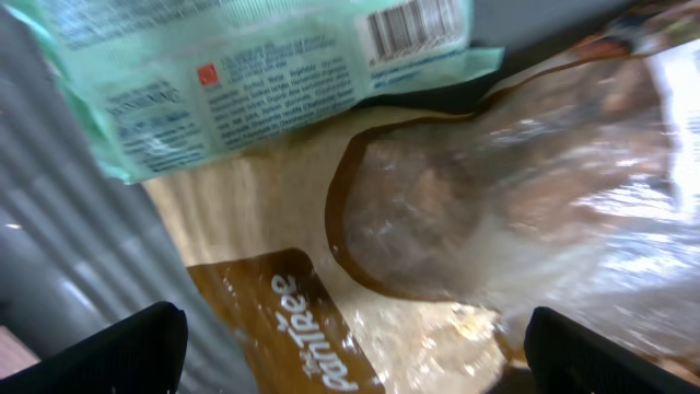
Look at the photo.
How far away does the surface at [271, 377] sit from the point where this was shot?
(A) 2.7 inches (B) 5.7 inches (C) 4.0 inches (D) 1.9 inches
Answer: B
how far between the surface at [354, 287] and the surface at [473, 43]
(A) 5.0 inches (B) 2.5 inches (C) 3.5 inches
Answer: C
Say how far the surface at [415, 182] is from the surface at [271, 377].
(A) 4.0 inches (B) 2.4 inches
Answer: A
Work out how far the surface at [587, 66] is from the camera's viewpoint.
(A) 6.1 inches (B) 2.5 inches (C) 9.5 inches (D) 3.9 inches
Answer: D
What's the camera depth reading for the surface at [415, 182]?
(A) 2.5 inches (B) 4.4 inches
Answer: B
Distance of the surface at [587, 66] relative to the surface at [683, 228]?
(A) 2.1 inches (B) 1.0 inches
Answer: A
